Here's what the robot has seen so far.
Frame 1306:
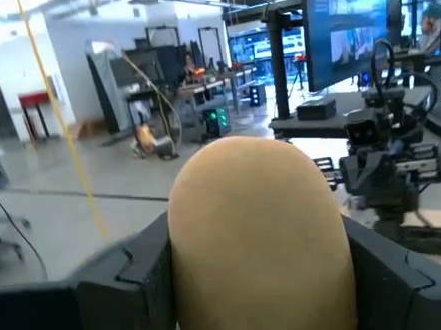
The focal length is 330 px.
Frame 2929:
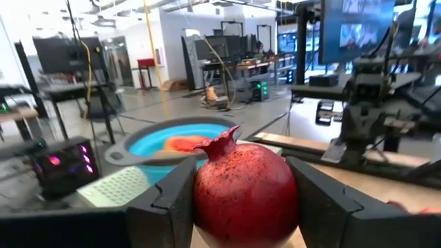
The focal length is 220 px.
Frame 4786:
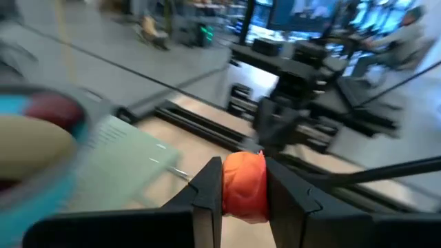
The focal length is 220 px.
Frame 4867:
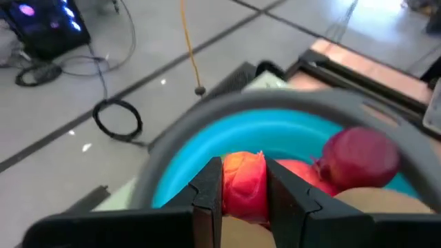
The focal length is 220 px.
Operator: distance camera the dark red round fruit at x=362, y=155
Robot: 145 millimetres
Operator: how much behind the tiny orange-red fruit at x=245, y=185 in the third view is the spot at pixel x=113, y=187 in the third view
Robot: 164 millimetres
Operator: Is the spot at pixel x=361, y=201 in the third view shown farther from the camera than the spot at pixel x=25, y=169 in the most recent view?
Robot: no
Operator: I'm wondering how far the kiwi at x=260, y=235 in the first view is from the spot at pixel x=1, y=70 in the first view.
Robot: 6446 millimetres
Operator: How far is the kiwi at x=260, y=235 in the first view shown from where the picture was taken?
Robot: 71 millimetres
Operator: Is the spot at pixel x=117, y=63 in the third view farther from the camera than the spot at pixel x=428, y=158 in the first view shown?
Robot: yes
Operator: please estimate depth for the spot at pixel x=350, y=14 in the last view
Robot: 2483 millimetres
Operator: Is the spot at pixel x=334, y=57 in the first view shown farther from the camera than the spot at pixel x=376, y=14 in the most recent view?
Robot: no
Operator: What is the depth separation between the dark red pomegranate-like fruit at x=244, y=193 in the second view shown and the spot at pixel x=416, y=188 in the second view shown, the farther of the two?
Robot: 491 millimetres
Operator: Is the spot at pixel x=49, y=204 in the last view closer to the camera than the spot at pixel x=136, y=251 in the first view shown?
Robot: no
